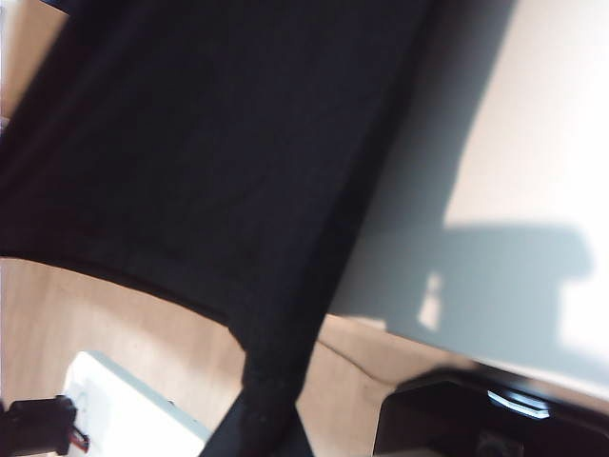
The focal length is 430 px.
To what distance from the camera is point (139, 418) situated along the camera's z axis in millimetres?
424

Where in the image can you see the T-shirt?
(210,143)

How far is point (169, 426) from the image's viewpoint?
1.273 feet

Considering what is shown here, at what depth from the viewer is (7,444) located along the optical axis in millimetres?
443

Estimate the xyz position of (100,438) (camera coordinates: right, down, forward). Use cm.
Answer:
(-22.8, 22.9, 47.2)

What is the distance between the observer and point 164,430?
1.287ft

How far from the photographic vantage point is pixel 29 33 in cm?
70.1

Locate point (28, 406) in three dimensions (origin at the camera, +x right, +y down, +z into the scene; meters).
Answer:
(-0.318, 0.202, 0.487)

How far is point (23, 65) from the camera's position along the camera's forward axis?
70.1cm

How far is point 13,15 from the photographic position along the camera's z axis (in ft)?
2.331

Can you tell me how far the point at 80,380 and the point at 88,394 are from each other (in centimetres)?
3.1

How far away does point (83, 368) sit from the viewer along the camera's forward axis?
0.532 m
